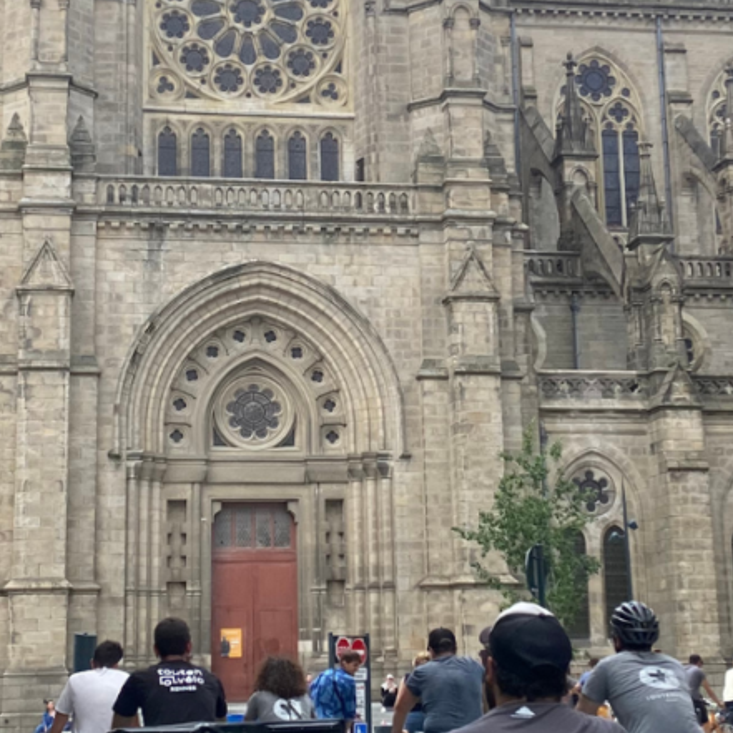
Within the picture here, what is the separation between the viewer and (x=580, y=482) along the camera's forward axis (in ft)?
99.6

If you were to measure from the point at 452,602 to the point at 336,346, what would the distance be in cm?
635

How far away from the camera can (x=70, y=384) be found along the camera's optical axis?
27.0 meters

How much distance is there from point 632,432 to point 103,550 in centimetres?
1278

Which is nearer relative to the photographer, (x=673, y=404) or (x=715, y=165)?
(x=673, y=404)

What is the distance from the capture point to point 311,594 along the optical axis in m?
28.1

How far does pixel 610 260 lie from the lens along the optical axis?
34143mm

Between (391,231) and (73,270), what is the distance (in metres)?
7.00

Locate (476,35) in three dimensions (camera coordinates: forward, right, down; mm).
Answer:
(30965, 2493, -7429)

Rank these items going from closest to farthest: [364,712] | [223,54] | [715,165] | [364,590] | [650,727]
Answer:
[650,727], [364,712], [364,590], [223,54], [715,165]

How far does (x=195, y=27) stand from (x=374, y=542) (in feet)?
44.3

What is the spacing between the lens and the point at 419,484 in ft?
91.5

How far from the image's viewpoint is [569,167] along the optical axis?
120 feet

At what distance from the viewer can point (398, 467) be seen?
28.0 m

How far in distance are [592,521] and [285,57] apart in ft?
44.3

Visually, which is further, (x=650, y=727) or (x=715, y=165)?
(x=715, y=165)

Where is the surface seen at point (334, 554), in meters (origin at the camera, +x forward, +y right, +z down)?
(28.27, -0.70, 4.16)

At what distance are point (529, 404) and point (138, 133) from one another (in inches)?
434

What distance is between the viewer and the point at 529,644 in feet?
9.39

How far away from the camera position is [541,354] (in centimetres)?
3227

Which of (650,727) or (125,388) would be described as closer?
(650,727)

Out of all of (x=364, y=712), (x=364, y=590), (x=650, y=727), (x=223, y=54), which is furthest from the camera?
(x=223, y=54)

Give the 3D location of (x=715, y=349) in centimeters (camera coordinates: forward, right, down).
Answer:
(3486, 927, -37)
